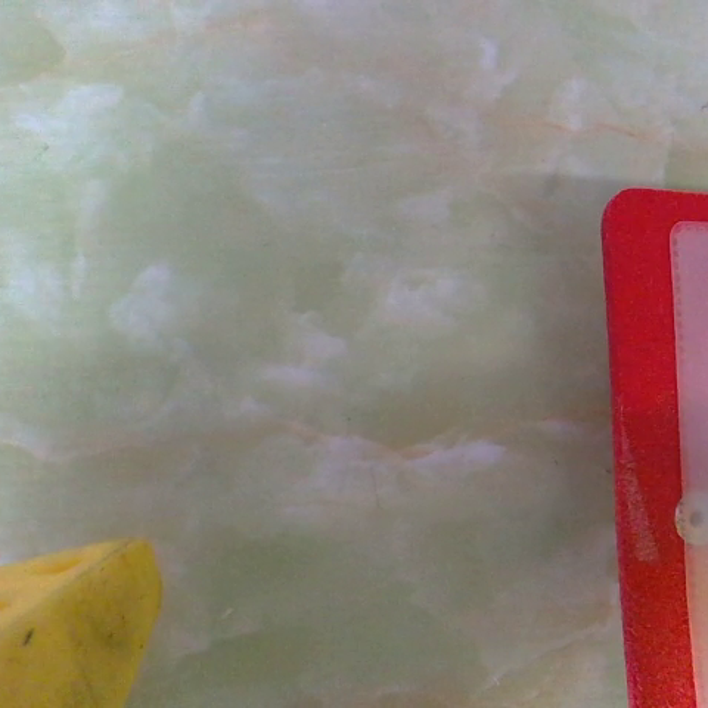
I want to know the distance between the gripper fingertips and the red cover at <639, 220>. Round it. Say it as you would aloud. three inches
